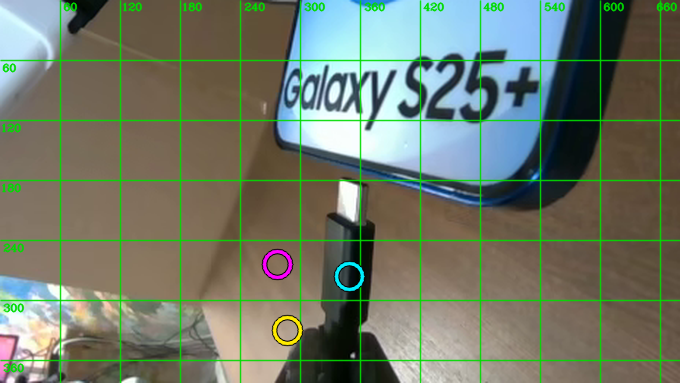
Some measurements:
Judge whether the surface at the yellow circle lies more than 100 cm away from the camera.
No
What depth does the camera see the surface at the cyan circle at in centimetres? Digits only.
9.3
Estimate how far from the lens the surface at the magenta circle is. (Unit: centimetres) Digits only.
66.8
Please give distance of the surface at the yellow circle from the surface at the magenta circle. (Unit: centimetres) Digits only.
10.2
